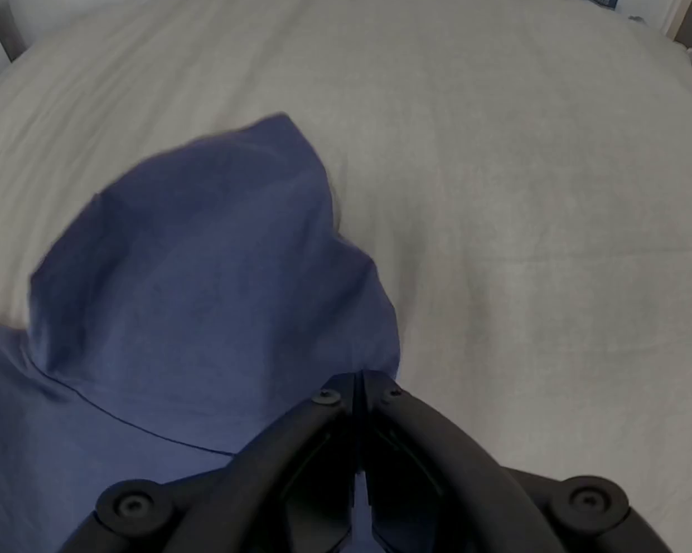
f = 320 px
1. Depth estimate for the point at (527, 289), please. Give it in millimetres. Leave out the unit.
138
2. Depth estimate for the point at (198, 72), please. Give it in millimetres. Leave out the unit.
225
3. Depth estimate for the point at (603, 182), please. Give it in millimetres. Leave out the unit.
160
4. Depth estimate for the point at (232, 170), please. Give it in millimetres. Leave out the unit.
165
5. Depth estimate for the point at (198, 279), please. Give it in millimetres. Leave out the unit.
146
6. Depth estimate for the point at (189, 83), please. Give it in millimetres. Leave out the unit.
219
